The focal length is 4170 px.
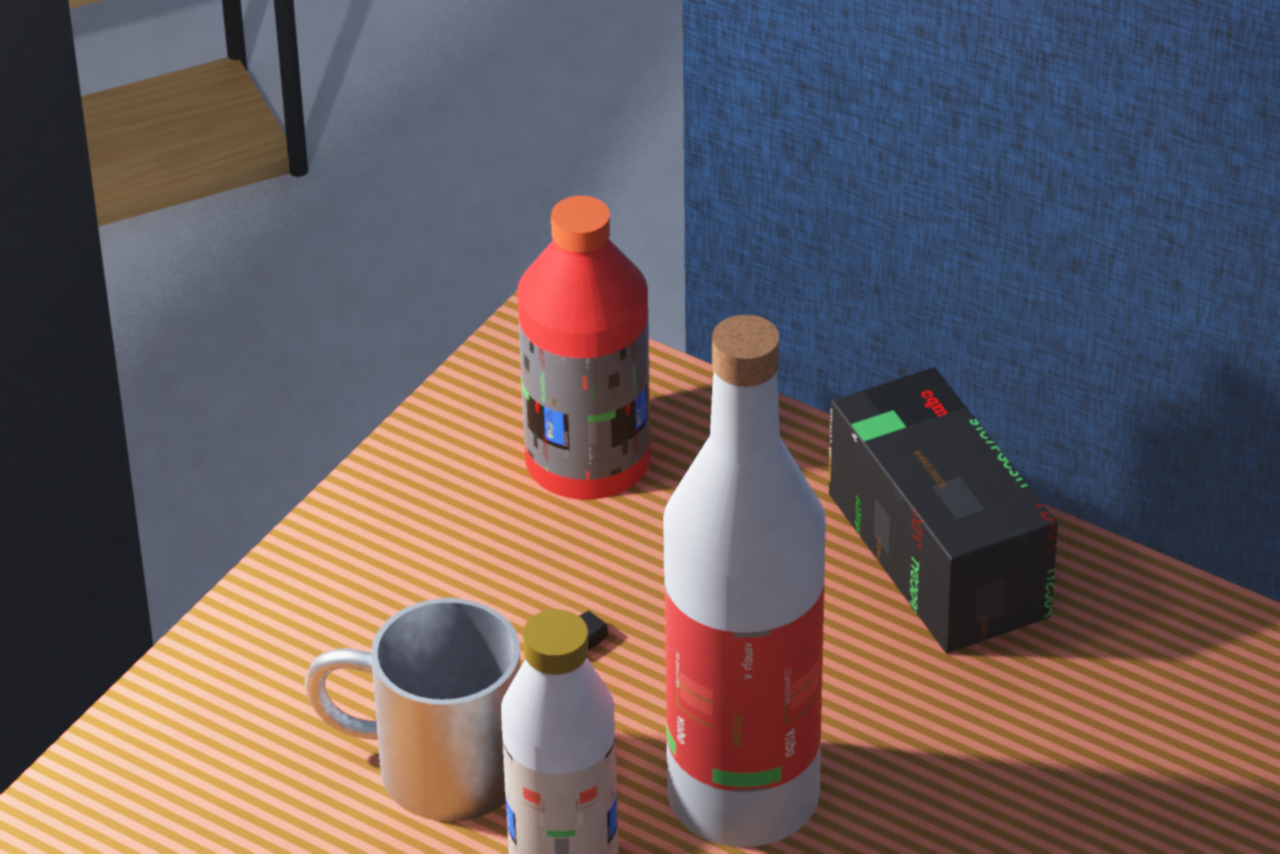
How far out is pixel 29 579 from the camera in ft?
8.762

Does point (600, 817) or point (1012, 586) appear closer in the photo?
point (600, 817)

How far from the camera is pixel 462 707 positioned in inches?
79.30

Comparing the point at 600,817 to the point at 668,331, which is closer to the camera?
the point at 600,817

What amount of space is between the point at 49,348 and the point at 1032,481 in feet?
2.016

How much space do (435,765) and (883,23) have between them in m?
0.557

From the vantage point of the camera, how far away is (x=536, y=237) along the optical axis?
3.493 metres

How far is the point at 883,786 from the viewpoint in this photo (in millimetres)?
2081

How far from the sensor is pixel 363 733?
208.3 cm

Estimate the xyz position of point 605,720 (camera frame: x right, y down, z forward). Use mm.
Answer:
(-16, 138, 1952)

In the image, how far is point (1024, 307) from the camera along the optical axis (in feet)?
7.957

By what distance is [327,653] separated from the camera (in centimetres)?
205.6

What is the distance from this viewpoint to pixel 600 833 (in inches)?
78.52

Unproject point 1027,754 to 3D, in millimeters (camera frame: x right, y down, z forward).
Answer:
(195, 165, 2096)

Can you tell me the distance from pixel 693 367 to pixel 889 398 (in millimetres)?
161

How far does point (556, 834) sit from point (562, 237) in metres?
0.332

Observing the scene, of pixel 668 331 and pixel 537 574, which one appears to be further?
pixel 668 331
